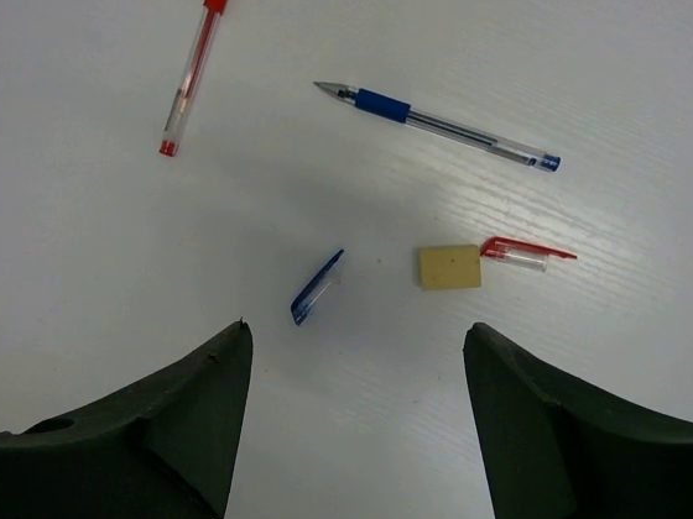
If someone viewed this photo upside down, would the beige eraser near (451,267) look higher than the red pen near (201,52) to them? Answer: yes
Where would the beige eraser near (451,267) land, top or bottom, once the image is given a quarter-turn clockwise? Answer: bottom
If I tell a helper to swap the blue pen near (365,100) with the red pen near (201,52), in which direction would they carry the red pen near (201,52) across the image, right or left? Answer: right
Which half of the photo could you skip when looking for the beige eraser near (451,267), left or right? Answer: left
